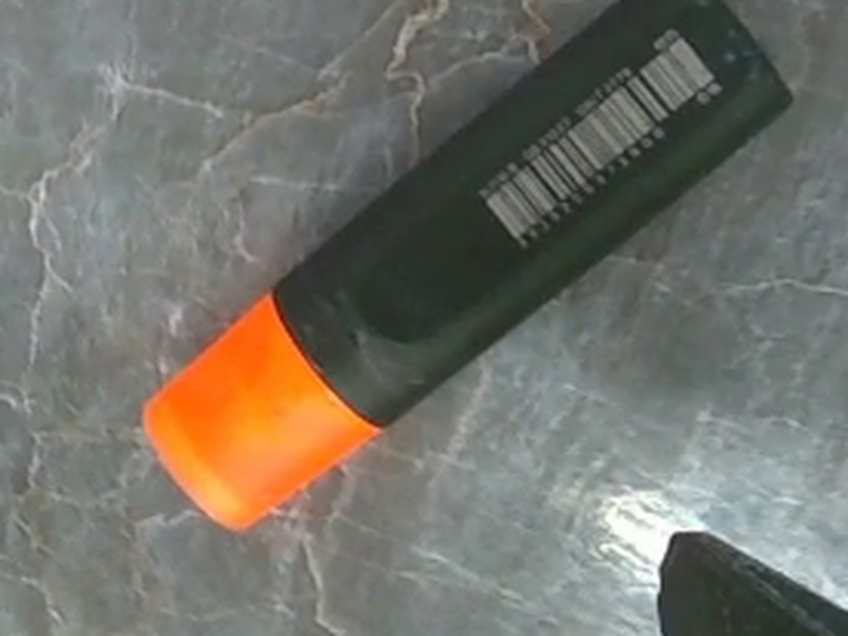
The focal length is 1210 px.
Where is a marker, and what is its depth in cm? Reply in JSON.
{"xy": [665, 87], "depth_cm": 15.0}
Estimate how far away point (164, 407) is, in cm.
19.1
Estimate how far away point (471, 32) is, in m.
0.169
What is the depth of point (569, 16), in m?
0.164
